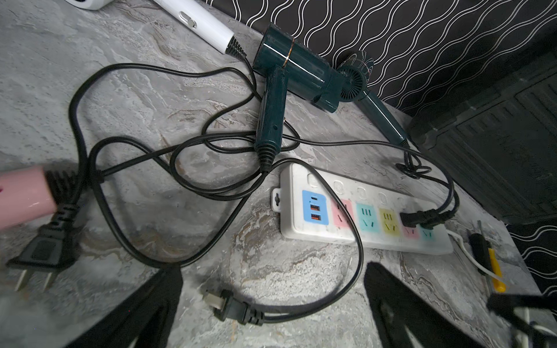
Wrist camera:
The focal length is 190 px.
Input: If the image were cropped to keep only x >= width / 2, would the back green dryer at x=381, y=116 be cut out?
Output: no
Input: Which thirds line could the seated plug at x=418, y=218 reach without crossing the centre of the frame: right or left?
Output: right
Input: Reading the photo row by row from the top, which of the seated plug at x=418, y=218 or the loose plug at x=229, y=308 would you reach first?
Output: the seated plug
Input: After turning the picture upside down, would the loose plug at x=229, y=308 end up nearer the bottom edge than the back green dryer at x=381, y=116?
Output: no
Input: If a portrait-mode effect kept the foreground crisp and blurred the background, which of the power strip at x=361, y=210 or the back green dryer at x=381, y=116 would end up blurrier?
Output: the back green dryer
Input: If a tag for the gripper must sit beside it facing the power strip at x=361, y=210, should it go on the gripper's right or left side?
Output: right
